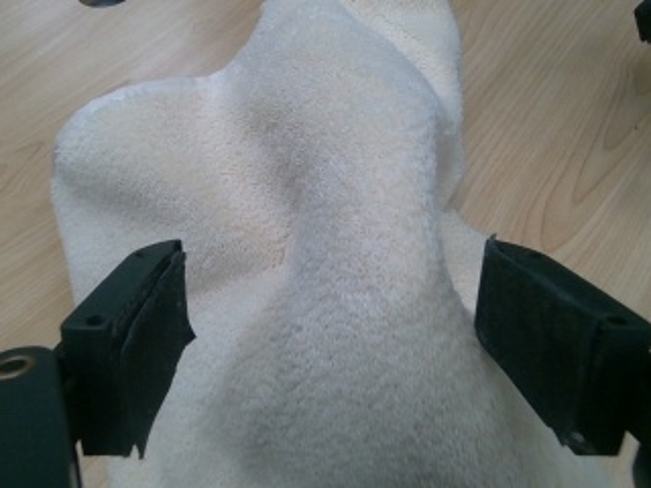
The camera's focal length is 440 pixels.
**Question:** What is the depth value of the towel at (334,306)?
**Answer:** 12.6 centimeters

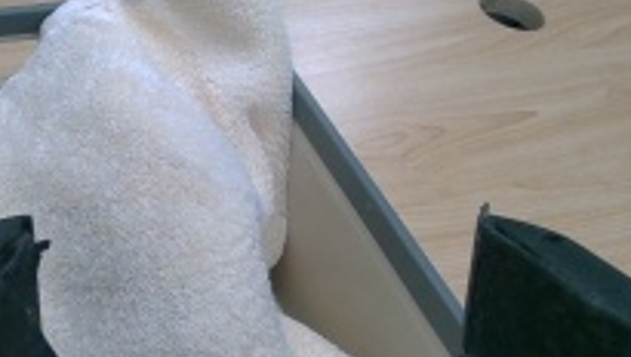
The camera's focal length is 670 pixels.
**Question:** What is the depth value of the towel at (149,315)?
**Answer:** 16.5 centimeters

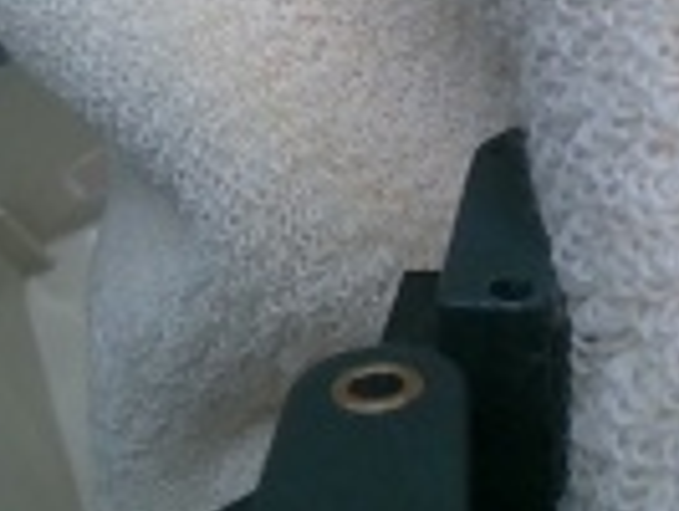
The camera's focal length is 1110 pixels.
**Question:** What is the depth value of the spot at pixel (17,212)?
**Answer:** 37.8 centimeters

